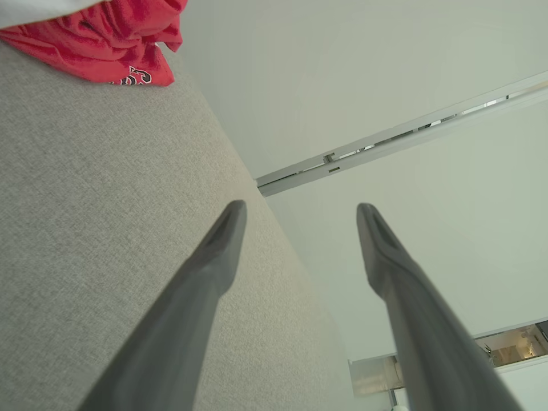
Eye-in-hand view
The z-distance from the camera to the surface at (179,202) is 27.8 cm.
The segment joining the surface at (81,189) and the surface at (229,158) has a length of 26.1 cm.
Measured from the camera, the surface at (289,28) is 65.5 cm away.
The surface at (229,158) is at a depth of 43.8 cm.
